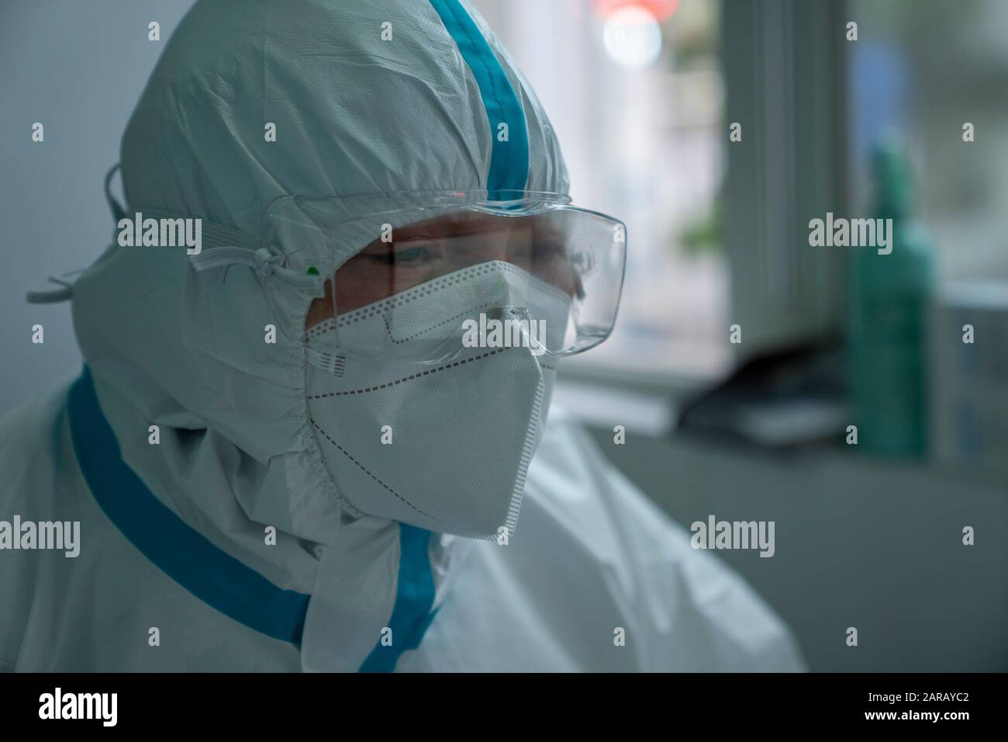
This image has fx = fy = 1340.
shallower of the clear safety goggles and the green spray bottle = clear safety goggles
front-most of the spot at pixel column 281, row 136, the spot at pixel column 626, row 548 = spot at pixel column 281, row 136
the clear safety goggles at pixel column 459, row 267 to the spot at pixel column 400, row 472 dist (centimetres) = 10.0
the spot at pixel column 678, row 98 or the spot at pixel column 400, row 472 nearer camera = spot at pixel column 400, row 472
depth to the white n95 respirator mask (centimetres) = 62.7
